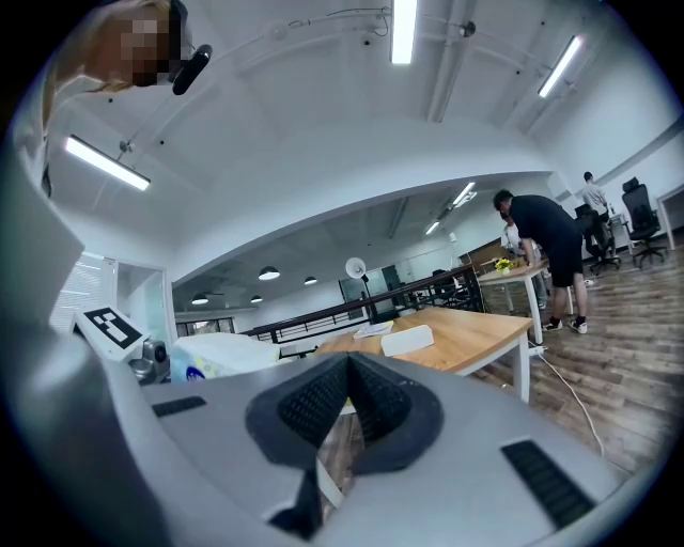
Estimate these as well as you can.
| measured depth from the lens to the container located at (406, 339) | 63.6 cm |
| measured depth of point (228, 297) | 509.6 cm |
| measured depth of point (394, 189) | 185.4 cm |
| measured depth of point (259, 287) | 680.5 cm |
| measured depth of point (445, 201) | 486.6 cm |
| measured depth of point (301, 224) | 202.3 cm |
